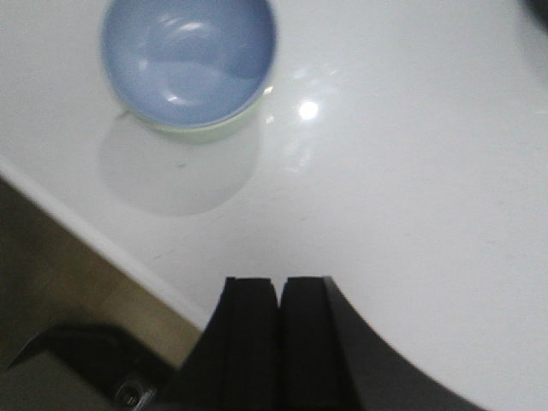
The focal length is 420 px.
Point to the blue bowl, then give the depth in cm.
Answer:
[188, 58], 39.7 cm

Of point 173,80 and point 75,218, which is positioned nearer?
point 75,218

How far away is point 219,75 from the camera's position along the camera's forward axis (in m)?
0.394

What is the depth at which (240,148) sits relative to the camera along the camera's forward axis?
0.376m

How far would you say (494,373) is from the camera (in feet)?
1.044

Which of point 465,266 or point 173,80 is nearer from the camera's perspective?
point 465,266

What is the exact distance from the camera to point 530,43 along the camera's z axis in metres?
0.432

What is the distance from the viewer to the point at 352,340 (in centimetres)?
8.7

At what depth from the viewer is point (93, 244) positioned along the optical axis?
0.343 metres

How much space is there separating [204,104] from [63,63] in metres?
0.140

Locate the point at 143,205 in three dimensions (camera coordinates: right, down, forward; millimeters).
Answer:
(-107, 9, 354)

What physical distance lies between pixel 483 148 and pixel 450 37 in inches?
4.97

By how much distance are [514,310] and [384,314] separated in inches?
4.09

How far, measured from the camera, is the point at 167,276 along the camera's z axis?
13.13 inches

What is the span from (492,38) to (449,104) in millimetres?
97

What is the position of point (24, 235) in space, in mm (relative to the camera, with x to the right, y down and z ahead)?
(-625, 100, 1078)

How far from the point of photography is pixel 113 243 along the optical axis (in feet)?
1.122
